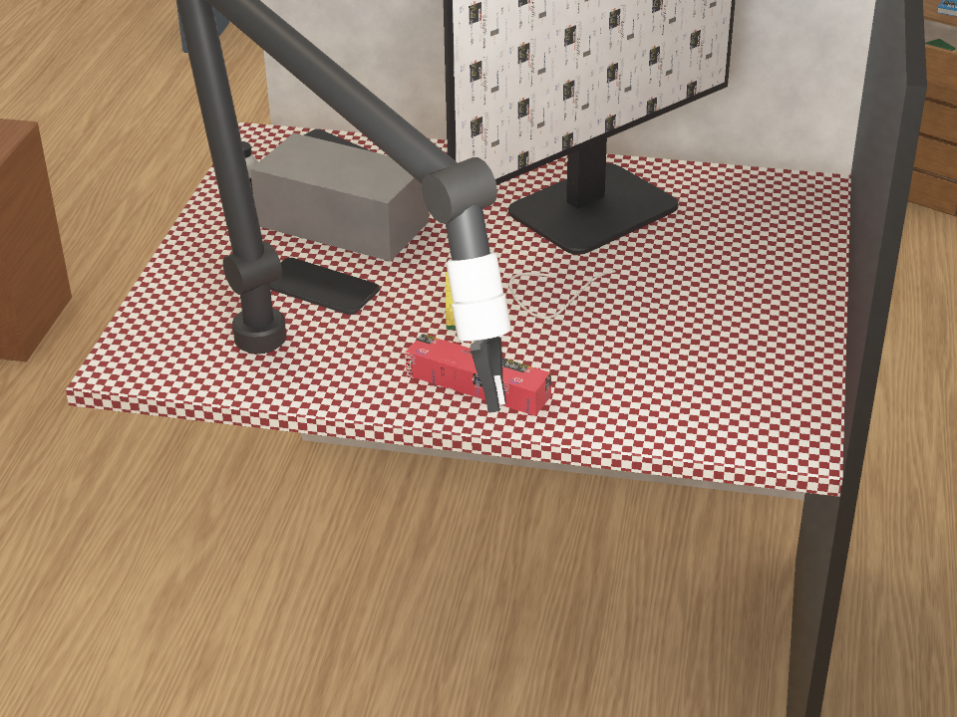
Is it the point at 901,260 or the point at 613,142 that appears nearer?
the point at 613,142

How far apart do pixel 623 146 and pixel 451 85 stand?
27.76 inches

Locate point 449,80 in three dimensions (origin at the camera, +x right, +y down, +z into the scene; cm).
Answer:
(-3.9, -36.6, 213.9)

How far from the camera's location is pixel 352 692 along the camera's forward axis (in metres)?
2.791

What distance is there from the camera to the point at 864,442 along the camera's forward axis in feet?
6.262

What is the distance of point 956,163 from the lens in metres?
3.912

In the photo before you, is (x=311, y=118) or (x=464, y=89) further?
(x=311, y=118)

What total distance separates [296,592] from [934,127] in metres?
1.955

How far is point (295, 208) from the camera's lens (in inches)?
93.66

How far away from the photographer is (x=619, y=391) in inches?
82.74

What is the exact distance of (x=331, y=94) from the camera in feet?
5.812

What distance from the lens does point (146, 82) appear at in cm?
462.7

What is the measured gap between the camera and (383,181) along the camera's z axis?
234.1cm

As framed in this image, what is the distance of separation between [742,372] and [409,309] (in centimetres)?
46.6

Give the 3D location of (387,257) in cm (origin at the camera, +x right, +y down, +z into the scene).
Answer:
(-13.2, -14.6, 235.1)

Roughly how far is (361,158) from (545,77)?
316 mm

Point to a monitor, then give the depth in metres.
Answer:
(576,99), 2.314 metres

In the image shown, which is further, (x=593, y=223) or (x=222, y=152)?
(x=593, y=223)
